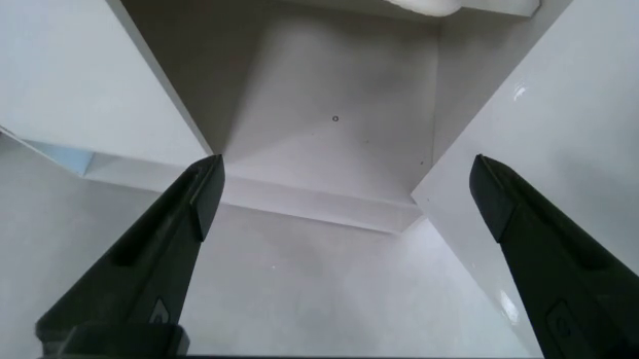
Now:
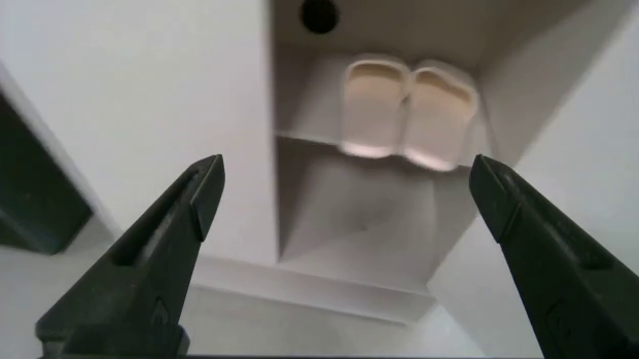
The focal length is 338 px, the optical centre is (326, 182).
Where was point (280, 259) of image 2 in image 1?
hidden
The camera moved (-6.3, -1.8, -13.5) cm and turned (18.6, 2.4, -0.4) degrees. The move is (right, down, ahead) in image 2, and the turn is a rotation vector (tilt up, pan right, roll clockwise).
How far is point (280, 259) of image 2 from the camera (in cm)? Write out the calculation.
In image 1: hidden, so can't triangulate
Depth ≈ 48.3 cm
